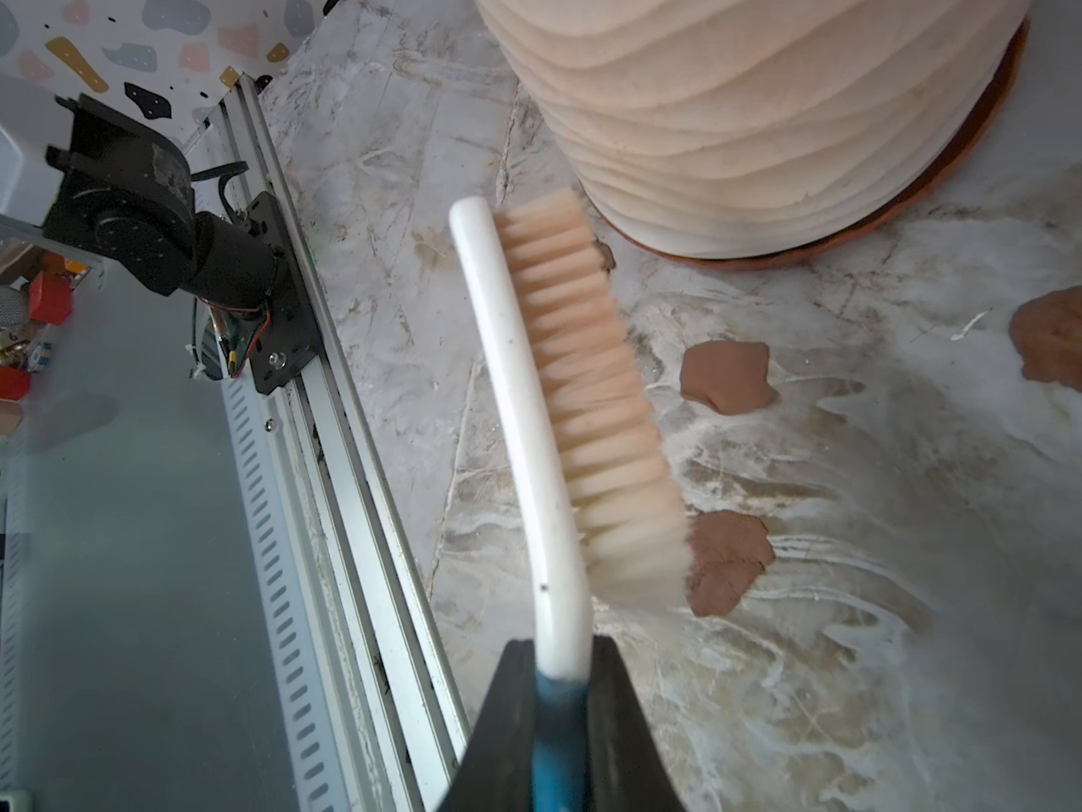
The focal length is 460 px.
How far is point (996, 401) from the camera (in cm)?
18.9
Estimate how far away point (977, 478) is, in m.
0.186
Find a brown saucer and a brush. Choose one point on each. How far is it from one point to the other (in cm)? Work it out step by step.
Brown saucer: at (857, 227), depth ≈ 20.6 cm
Brush: at (600, 503), depth ≈ 8.9 cm
Difference across the image ≈ 15.7 cm
Depth difference = 20.6 - 8.9 = 11.7 cm
Distance = √(difference across the image² + depth difference²) = √(15.7² + 11.7²) = 19.6 cm
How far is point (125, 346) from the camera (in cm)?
51.3
